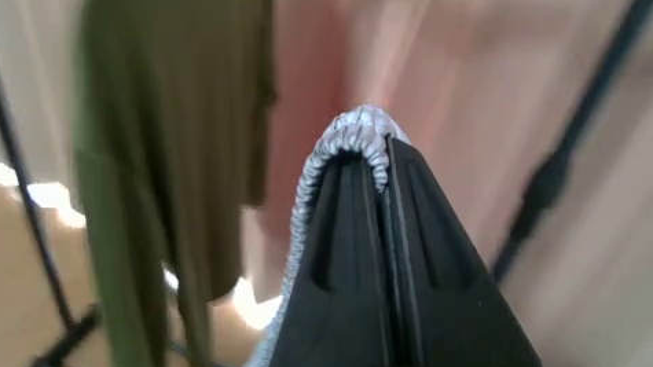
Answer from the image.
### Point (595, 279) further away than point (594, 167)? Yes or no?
Yes.

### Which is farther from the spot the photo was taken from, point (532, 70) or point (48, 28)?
Point (48, 28).

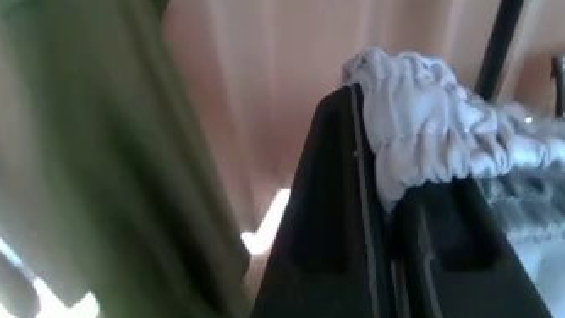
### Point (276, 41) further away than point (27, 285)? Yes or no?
No.

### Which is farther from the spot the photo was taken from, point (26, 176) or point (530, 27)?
Point (530, 27).

